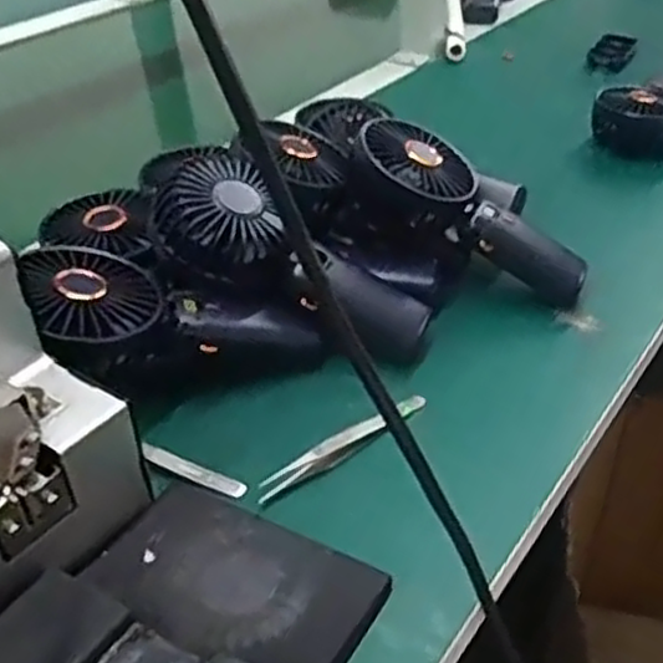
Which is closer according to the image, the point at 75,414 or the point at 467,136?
the point at 75,414

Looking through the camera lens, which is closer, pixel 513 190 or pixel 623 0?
pixel 513 190

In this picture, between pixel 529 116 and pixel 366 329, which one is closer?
pixel 366 329

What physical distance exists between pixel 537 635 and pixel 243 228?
640 mm

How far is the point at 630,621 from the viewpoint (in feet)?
3.79

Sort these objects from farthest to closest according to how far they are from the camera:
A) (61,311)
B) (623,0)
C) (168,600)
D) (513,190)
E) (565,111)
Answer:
(623,0), (565,111), (513,190), (61,311), (168,600)

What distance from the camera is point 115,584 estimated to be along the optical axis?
0.41 metres

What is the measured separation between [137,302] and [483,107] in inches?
23.42

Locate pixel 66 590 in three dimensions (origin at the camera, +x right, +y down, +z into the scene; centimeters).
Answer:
(-11.5, 11.4, 39.5)

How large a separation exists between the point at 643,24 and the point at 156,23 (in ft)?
2.12

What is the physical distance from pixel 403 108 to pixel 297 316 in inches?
19.84

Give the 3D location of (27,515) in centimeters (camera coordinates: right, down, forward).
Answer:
(-12.9, 8.0, 39.2)

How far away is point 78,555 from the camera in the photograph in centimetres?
43.4

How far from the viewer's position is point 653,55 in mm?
967

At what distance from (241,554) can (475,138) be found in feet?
2.25

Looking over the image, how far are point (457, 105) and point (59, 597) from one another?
743 mm

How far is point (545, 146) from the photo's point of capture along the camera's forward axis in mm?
968

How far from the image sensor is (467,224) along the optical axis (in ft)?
1.93

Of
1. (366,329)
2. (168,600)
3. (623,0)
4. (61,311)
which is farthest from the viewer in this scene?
(623,0)

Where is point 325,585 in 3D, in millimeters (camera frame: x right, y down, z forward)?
(-2, 121, 409)

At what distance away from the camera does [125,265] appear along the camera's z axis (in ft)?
1.73

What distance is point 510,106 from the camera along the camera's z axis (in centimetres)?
96.3

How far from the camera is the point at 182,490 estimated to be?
0.47 m
